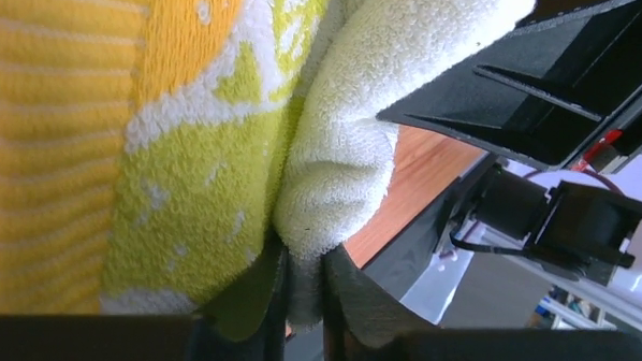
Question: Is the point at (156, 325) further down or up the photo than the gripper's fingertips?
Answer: Down.

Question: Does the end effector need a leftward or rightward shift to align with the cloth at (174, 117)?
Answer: Left.

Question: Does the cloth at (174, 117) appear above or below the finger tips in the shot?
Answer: Above.

